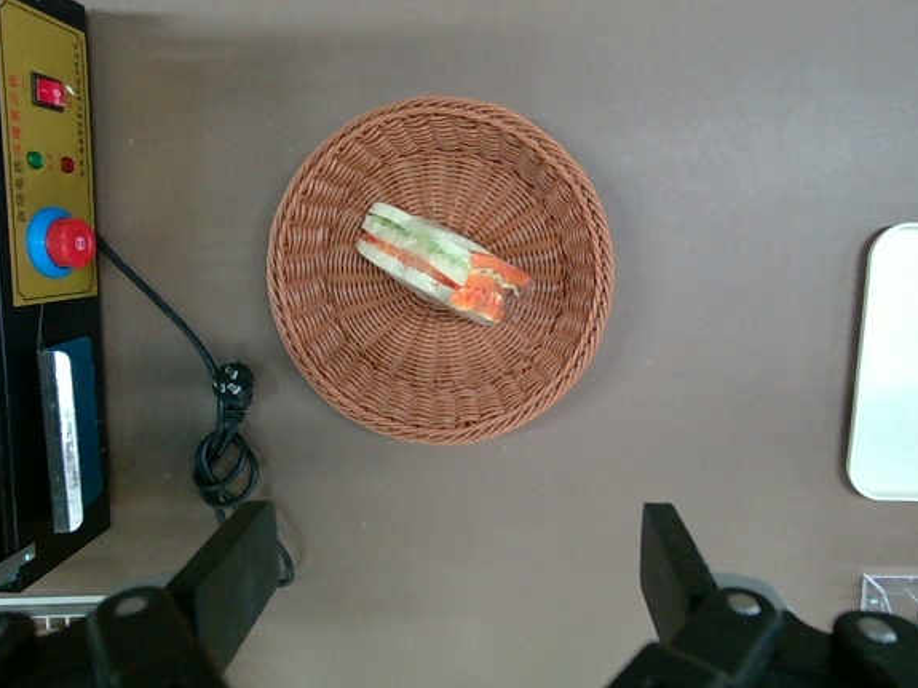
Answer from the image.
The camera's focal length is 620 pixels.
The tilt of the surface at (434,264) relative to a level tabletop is 37 degrees.
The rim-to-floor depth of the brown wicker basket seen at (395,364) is 44 mm.
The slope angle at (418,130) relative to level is 59 degrees.
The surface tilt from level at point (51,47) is 87 degrees.
